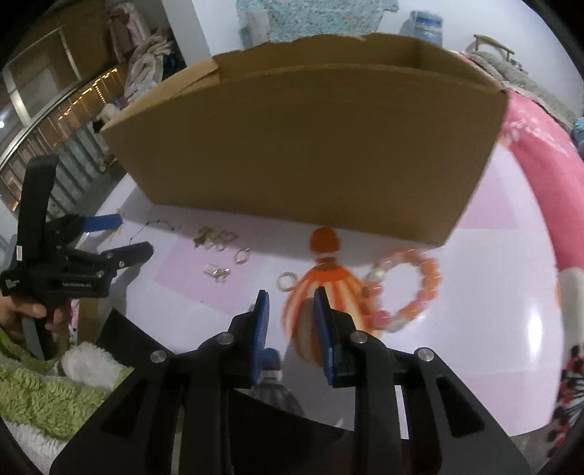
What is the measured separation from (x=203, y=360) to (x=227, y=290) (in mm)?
87

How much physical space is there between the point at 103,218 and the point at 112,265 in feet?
0.355

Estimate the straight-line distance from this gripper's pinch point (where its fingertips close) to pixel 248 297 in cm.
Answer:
3.1

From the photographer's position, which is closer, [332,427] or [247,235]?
[332,427]

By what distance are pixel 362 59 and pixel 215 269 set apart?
26.8 cm

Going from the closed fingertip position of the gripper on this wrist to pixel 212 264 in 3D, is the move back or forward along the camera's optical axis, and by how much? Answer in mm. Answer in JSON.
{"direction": "forward", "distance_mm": 35}

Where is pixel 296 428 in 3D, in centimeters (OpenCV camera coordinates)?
(0.4, 10.2, 9.1)

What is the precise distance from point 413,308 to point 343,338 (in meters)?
0.064

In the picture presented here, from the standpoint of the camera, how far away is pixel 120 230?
8.66 inches

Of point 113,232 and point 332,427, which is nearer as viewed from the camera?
point 332,427

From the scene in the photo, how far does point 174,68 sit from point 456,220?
7.355 feet

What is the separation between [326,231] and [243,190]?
2.62 inches

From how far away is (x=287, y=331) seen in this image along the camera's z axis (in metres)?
0.125

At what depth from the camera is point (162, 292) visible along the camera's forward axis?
15.9 centimetres

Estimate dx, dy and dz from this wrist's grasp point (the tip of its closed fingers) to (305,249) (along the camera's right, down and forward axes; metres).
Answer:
(0.010, -0.030, 0.025)

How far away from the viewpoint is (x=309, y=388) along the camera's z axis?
104 millimetres

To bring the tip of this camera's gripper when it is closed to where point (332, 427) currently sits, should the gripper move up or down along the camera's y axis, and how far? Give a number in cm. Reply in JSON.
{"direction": "down", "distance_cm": 6.4}

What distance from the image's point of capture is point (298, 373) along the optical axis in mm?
110

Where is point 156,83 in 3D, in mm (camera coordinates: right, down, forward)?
(-1012, -1192, 1163)

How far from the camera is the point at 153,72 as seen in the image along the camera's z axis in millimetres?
1175

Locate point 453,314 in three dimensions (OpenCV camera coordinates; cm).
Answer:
(10.1, 4.5, 10.5)

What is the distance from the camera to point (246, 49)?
0.683 ft

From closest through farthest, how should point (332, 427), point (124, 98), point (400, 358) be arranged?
1. point (400, 358)
2. point (332, 427)
3. point (124, 98)

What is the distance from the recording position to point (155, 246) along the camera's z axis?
18.9 cm

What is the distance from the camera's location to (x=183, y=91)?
0.723ft

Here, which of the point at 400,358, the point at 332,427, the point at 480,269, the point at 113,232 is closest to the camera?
the point at 400,358

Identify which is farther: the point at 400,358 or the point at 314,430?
the point at 314,430
